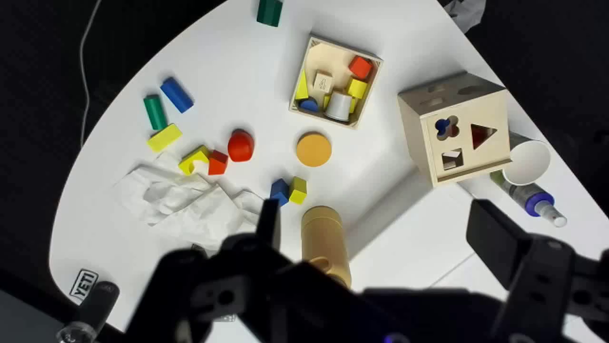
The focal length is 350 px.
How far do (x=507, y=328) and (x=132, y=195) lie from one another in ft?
2.60

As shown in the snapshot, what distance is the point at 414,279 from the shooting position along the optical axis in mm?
807

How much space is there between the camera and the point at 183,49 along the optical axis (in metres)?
0.63

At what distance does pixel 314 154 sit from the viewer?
28.07 inches

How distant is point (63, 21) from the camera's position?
1.33 m

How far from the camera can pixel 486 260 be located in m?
0.14

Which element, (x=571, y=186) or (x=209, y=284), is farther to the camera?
(x=571, y=186)

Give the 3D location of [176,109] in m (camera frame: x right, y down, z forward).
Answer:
(-0.254, -0.125, 0.682)

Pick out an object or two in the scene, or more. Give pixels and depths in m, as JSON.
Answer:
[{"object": "hard red block", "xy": [218, 162], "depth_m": 0.691}]

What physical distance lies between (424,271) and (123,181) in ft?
2.26

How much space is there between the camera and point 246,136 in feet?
2.25

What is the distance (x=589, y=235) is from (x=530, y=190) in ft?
1.05

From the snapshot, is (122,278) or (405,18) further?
(122,278)

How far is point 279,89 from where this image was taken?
672 mm

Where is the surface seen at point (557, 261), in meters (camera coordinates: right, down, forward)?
(0.075, 0.027, 0.105)

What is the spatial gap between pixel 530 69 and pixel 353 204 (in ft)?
3.85

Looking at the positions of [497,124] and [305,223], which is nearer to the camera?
[497,124]

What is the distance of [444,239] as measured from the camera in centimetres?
75.9
